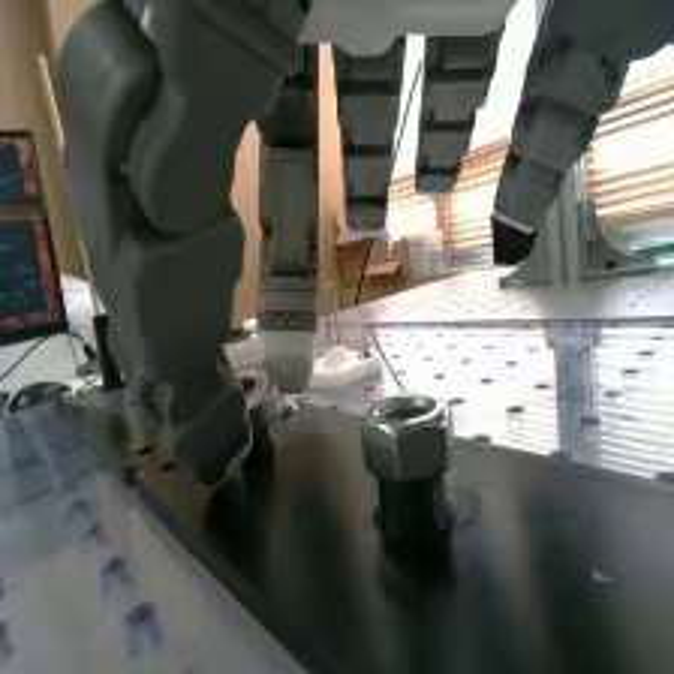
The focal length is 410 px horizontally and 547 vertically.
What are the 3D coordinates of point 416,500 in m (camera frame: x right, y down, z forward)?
(0.016, 0.026, 0.085)

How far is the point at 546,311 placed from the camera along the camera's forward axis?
12.24 inches

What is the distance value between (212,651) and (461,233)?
297.7 centimetres

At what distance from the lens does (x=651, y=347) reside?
0.188 metres

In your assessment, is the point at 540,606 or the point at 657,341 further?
the point at 657,341

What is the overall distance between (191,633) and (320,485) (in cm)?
4.1

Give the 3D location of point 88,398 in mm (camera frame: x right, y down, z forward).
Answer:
(-168, 32, 273)

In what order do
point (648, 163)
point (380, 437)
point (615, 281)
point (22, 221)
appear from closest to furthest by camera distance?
point (380, 437), point (615, 281), point (22, 221), point (648, 163)

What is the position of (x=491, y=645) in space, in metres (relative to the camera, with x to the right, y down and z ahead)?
(0.022, 0.034, 0.060)

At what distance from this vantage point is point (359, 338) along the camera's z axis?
0.346 metres

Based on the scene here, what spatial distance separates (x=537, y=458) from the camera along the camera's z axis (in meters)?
0.105

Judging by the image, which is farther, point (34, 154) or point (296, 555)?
point (34, 154)

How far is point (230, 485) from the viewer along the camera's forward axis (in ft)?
0.398

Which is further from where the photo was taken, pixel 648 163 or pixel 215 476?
pixel 648 163

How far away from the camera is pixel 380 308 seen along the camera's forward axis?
19.78 inches

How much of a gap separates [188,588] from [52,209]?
277.0cm

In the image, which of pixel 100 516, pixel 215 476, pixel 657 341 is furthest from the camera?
pixel 657 341

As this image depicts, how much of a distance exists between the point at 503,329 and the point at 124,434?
229mm

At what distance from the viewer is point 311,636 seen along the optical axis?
0.067 meters

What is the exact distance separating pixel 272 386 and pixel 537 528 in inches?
3.42

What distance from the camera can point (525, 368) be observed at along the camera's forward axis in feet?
0.633

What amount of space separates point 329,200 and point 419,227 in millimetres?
838

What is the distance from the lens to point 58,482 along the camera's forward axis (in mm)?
169
